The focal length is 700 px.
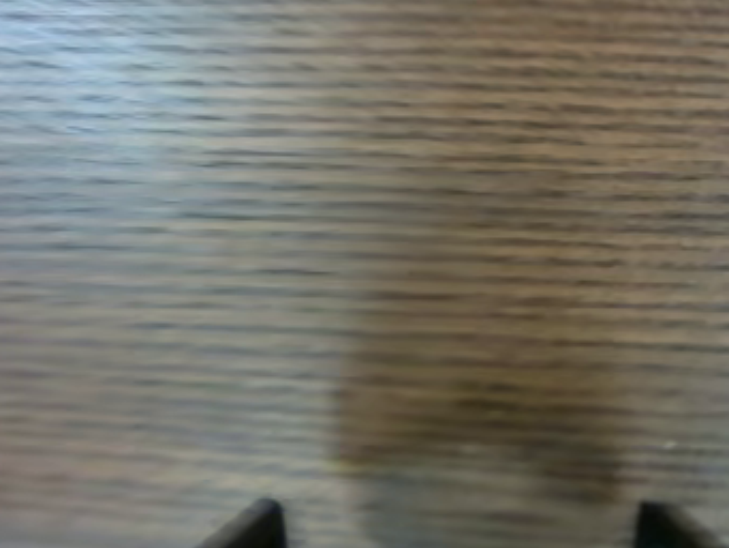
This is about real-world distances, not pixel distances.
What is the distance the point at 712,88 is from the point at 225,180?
0.065 meters

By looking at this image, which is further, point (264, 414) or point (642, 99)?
point (264, 414)

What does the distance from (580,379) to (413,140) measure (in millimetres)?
40

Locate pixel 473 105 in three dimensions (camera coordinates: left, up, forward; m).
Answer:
(-0.014, 0.021, 0.087)

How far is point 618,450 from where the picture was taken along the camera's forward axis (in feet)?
0.316

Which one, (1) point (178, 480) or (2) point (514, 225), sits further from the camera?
(1) point (178, 480)

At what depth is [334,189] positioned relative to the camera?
0.095m

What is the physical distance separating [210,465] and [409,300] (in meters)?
0.043

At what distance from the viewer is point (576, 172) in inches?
3.40

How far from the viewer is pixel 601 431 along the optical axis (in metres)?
0.096

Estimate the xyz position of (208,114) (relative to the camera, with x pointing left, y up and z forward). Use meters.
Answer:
(0.020, 0.021, 0.096)

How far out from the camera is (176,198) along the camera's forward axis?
0.331 feet

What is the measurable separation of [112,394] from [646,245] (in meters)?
0.083

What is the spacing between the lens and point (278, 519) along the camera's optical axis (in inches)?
3.57

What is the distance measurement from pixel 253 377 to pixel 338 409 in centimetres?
1.4

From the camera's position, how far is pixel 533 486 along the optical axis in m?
0.101

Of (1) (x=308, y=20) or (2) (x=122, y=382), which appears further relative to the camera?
(2) (x=122, y=382)

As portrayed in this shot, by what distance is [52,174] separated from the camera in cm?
10.5

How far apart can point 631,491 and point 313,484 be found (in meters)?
0.049

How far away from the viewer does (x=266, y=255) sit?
101 mm

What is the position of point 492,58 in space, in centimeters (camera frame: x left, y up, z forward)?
(-1.6, 2.7, 8.5)
